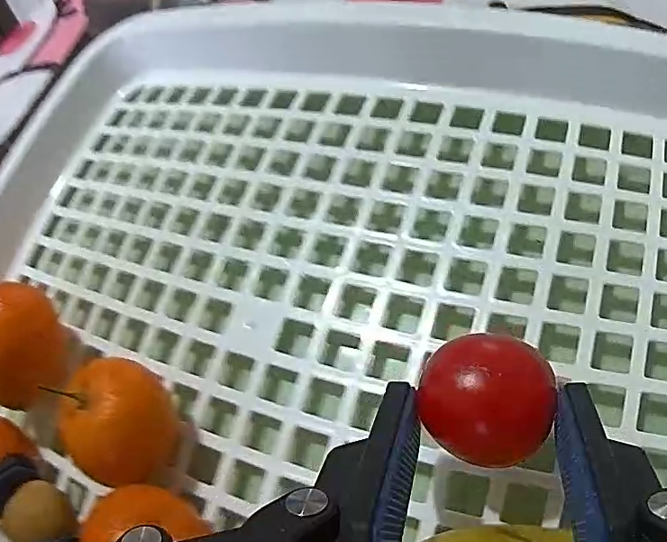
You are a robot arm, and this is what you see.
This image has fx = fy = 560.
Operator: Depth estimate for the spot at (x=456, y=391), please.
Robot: Roughly 0.111 metres
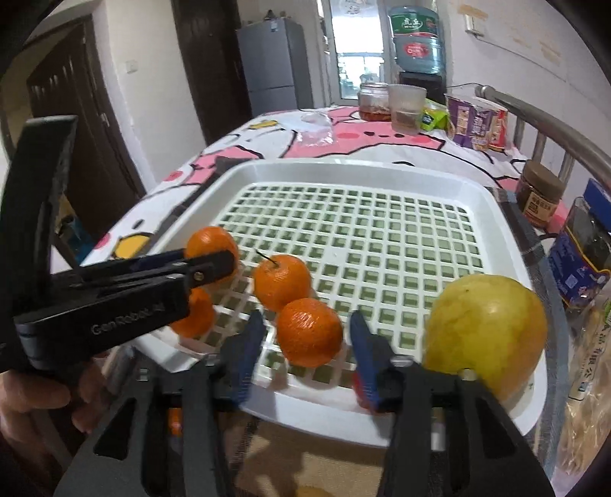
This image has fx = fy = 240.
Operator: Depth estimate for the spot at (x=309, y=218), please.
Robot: Roughly 0.223 metres
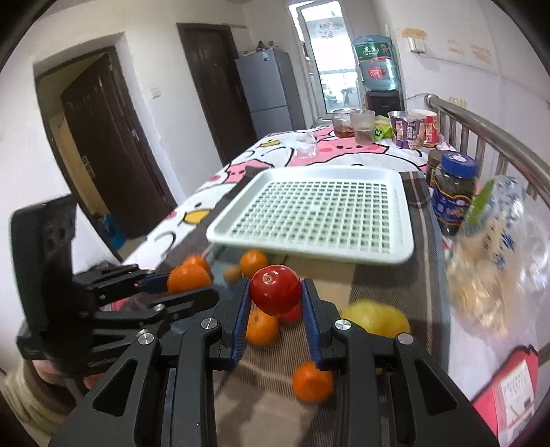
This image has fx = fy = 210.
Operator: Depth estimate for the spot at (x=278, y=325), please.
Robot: Roughly 0.207 metres
